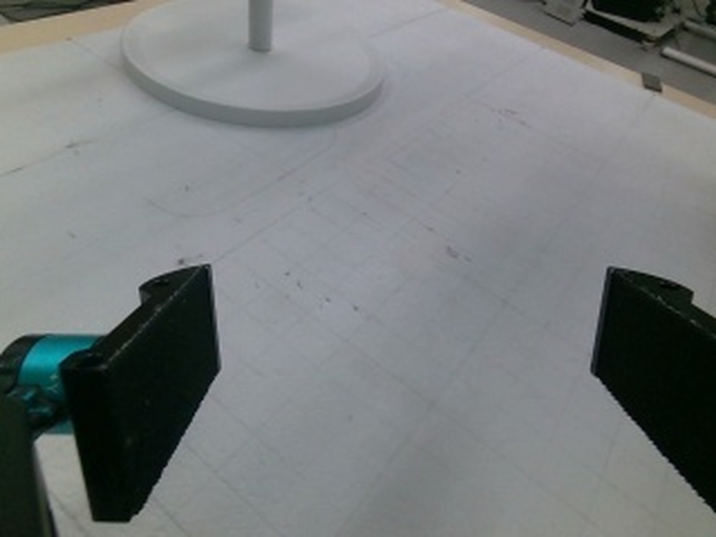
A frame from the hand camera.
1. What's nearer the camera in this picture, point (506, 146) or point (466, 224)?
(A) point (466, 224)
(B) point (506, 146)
A
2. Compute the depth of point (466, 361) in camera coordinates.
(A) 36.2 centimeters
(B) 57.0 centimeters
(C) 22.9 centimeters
C
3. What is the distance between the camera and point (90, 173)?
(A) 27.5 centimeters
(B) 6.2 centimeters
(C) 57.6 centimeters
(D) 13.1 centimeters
A
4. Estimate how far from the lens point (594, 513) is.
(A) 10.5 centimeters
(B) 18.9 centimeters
B
